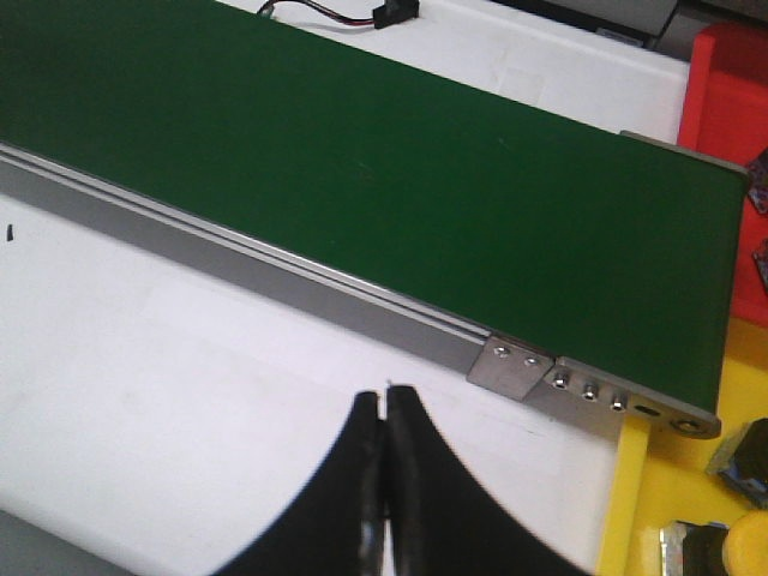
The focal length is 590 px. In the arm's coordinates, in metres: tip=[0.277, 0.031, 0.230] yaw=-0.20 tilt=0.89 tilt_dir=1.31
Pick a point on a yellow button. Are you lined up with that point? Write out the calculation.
Yellow button: at (745, 546)
Spot straight below the gripper: (363, 550)
Offset right in the picture ~ 0.155 m
Offset up in the picture ~ -0.006 m
Picture right, in the arm's axes = (cos(yaw), sin(yaw)) = (cos(-0.20), sin(-0.20)) = (0.980, -0.199)
Picture up, in the arm's axes = (-sin(yaw), cos(yaw)) = (0.199, 0.980)
Move = offset right * picture right + offset up * picture up = 0.155 * (0.980, -0.199) + (-0.006) * (0.199, 0.980) = (0.151, -0.037) m
Goal = tip + move = (0.277, 0.031) + (0.151, -0.037) = (0.428, -0.006) m
Distance to move = sqrt(0.151**2 + (-0.037)**2) = 0.155 m
Lined up (within 0.02 m)? 0.155 >= 0.02, so no
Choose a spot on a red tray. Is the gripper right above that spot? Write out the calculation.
Red tray: at (724, 125)
Spot straight below the gripper: (363, 550)
Offset right in the picture ~ 0.273 m
Offset up in the picture ~ 0.292 m
Picture right, in the arm's axes = (cos(yaw), sin(yaw)) = (cos(-0.20), sin(-0.20)) = (0.980, -0.199)
Picture up, in the arm's axes = (-sin(yaw), cos(yaw)) = (0.199, 0.980)
Move = offset right * picture right + offset up * picture up = 0.273 * (0.980, -0.199) + 0.292 * (0.199, 0.980) = (0.326, 0.232) m
Goal = tip + move = (0.277, 0.031) + (0.326, 0.232) = (0.603, 0.263) m
Distance to move = sqrt(0.326**2 + 0.232**2) = 0.400 m
Lined up (within 0.02 m)? 0.400 >= 0.02, so no
